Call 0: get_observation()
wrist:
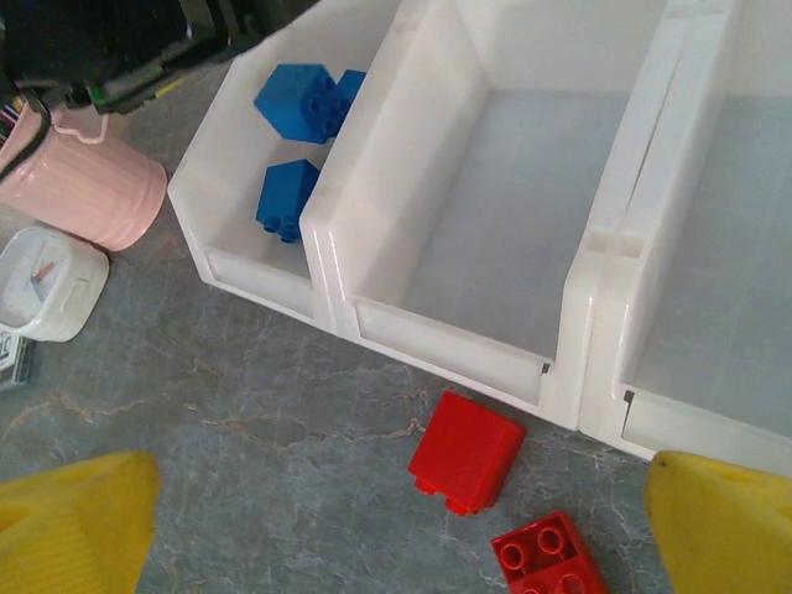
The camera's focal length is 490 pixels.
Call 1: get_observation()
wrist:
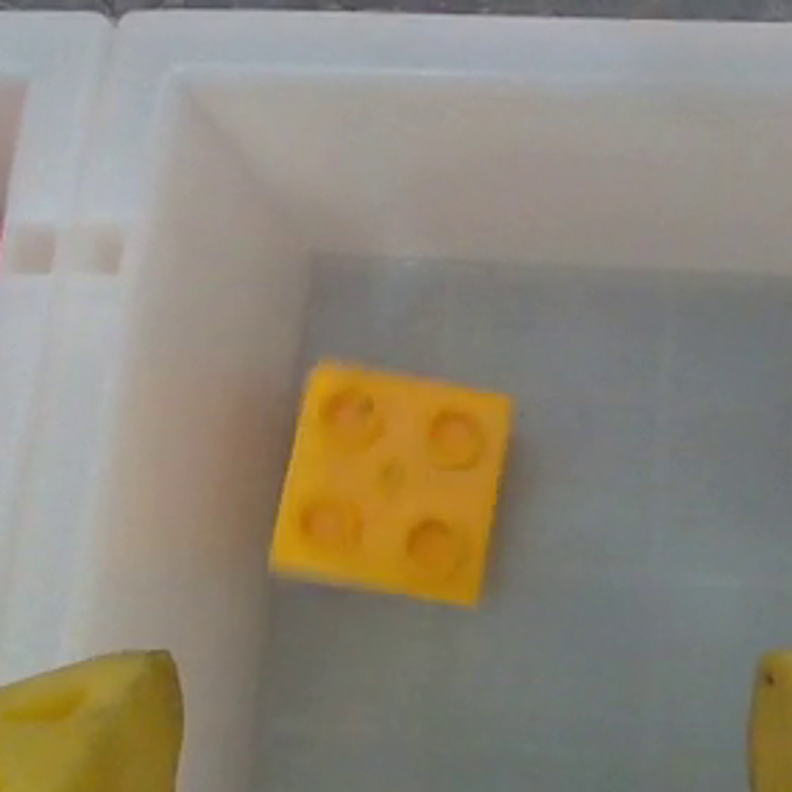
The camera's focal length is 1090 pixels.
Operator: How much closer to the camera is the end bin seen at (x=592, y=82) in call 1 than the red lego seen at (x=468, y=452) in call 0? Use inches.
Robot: 2.2 inches
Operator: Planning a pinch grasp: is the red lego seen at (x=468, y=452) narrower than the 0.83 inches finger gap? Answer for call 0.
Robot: nope
